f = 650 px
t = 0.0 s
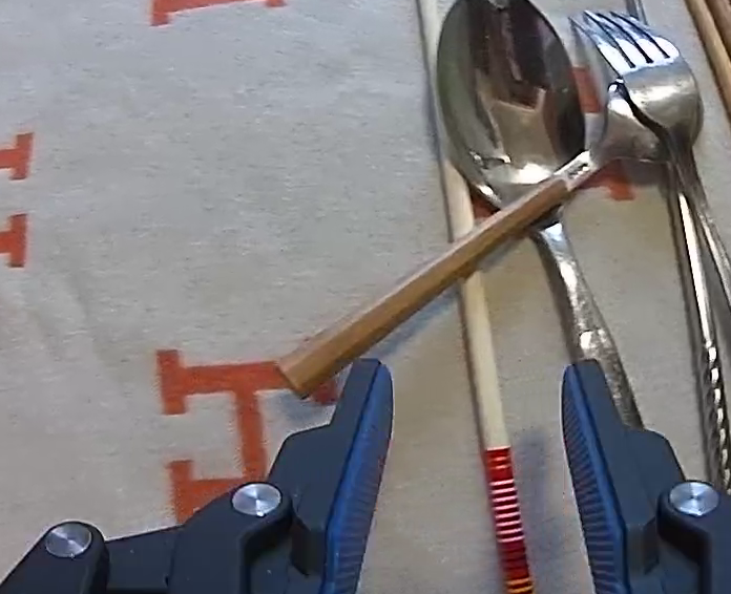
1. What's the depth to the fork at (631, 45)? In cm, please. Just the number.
16.3
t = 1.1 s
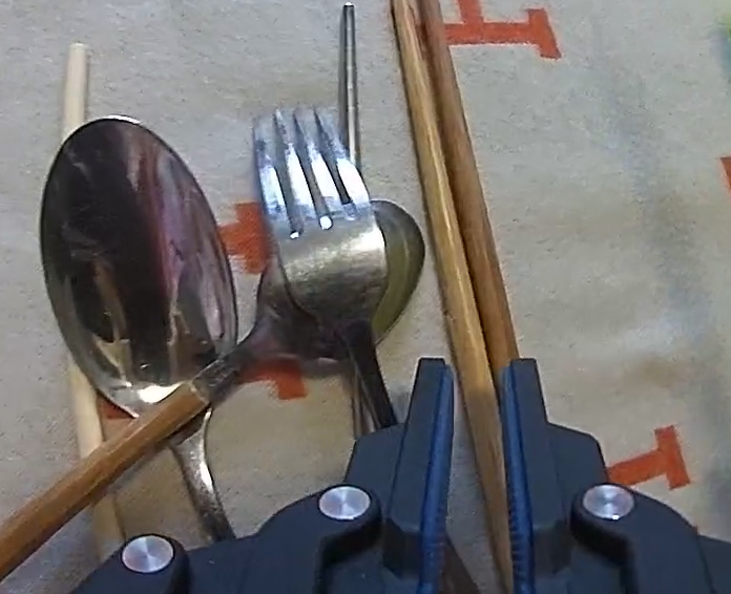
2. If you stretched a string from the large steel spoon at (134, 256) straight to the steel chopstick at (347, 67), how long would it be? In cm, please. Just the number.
7.1
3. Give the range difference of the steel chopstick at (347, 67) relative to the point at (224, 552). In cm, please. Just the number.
7.2
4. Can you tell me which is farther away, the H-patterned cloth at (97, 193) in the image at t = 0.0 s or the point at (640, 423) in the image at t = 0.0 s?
H-patterned cloth at (97, 193) in the image at t = 0.0 s
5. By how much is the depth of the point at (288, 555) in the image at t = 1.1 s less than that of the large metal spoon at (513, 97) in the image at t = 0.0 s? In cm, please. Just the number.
8.1
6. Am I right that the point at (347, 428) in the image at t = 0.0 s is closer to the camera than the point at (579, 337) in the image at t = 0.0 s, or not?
yep
